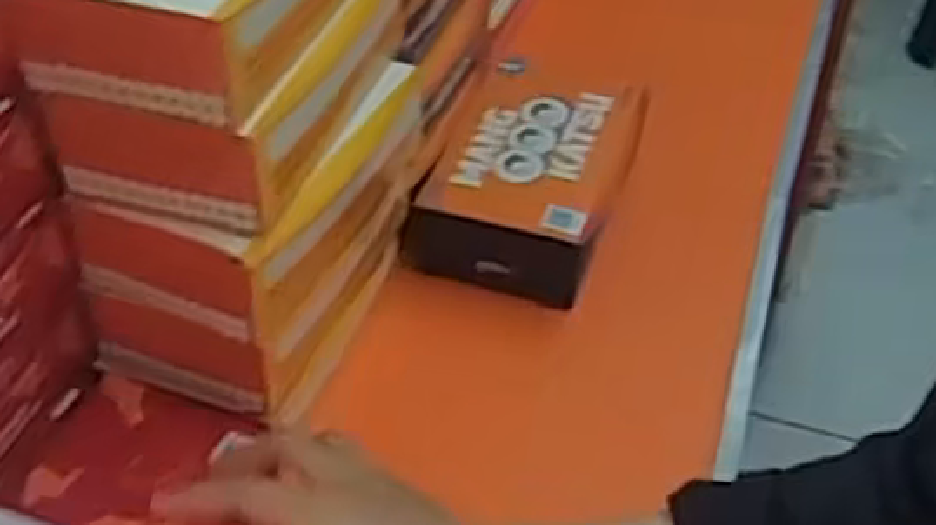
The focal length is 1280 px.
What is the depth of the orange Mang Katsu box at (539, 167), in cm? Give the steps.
Endpoints: (561, 69), (484, 288)
Physical span: about 15.7 cm
Span in pixels = sqrt((561 - 484)^2 + (288 - 69)^2) = 232 px
Depth = focal length * physical span / span in pixels = 1280 * 15.7 / 232 = 86.6 cm
